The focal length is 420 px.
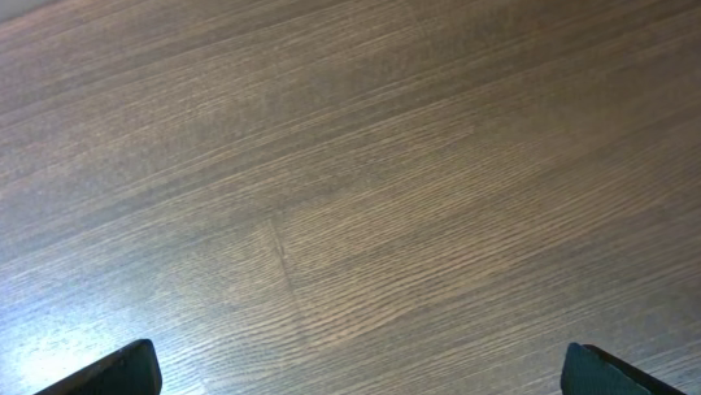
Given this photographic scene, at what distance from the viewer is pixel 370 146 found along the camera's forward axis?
0.320 meters

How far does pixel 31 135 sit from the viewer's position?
36.0cm

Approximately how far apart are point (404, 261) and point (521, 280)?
7.9 cm

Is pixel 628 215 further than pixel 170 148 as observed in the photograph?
No

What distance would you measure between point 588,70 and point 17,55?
486 millimetres

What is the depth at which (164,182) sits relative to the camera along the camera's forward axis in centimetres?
33.2

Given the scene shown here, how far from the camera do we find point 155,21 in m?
0.383

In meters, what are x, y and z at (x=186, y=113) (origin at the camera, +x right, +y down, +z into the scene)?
(-0.133, -0.068, 0.349)

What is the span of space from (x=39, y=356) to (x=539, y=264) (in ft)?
1.157

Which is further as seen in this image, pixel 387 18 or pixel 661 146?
pixel 387 18

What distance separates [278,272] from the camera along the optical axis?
29.8 cm

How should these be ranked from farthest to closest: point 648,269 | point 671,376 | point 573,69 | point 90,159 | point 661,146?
1. point 90,159
2. point 573,69
3. point 661,146
4. point 648,269
5. point 671,376

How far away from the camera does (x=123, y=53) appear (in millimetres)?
375

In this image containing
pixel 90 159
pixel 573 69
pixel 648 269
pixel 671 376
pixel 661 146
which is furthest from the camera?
pixel 90 159

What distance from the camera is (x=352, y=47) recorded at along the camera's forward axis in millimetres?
350

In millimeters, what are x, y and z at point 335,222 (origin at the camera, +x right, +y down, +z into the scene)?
(-10, 18, 304)

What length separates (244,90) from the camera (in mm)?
349

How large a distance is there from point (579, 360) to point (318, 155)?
256 mm

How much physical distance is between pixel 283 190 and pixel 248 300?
8.3cm

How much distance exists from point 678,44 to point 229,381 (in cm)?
41.4

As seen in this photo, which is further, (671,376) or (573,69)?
(573,69)

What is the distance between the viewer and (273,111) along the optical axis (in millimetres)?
340

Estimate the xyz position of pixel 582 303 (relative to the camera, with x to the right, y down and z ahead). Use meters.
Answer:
(0.152, 0.069, 0.266)
